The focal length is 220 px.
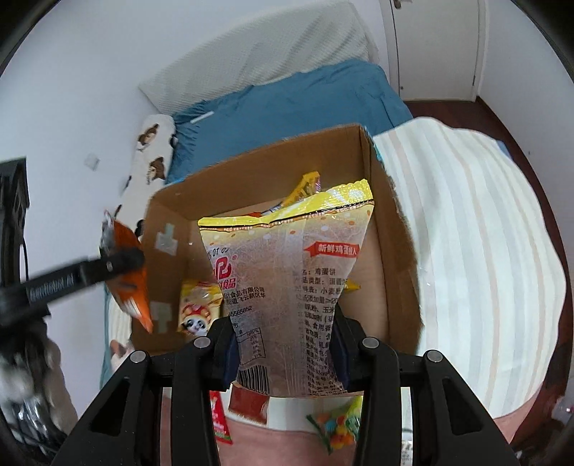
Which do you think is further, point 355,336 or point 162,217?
point 162,217

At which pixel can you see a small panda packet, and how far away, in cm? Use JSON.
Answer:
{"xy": [197, 308], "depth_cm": 33.4}

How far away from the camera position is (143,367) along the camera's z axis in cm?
5.8

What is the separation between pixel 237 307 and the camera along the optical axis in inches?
3.64

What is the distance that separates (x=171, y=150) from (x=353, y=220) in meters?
1.572

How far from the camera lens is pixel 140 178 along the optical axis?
1.157 meters

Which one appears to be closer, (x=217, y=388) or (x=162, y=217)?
(x=217, y=388)

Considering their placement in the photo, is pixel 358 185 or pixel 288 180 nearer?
pixel 358 185

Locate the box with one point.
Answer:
[395, 258]

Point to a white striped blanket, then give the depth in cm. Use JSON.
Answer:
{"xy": [466, 233], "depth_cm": 23.2}

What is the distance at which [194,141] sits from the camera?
127.8cm

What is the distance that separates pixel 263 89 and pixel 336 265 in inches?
55.86

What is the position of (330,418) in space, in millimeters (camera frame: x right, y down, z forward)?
(66, 245, 230)

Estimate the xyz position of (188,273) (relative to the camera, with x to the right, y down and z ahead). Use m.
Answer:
(-0.186, 0.061, 0.401)

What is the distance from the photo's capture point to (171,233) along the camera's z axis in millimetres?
388

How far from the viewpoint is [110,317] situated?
41.6cm

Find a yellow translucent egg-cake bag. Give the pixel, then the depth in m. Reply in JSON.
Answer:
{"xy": [287, 280], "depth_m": 0.087}

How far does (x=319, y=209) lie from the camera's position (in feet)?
0.277

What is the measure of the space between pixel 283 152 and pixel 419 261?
23.4 cm

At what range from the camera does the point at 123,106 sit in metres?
1.075

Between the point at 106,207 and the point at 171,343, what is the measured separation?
119.3 centimetres
